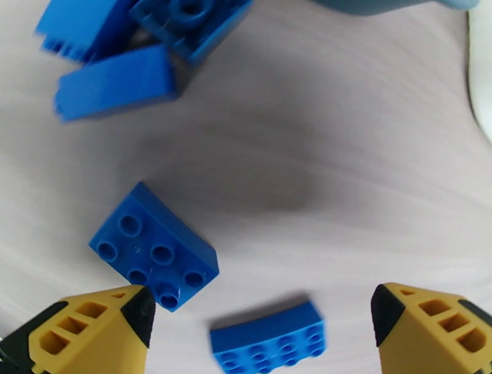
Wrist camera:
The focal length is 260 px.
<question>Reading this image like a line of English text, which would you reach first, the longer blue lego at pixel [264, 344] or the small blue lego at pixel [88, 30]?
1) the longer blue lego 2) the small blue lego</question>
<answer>2</answer>
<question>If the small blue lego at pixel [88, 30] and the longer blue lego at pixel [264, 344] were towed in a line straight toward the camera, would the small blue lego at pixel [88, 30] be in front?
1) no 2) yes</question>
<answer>2</answer>
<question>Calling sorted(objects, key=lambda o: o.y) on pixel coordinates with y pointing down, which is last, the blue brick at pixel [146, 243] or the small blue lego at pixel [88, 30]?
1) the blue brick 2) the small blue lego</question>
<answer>1</answer>
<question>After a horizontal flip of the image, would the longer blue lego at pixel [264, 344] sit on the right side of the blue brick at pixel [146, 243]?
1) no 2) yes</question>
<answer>1</answer>
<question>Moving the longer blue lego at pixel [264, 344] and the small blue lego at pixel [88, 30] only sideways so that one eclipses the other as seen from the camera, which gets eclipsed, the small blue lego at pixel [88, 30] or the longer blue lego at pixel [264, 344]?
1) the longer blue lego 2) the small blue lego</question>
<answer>1</answer>
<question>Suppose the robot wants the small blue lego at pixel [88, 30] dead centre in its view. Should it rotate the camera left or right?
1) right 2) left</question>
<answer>2</answer>
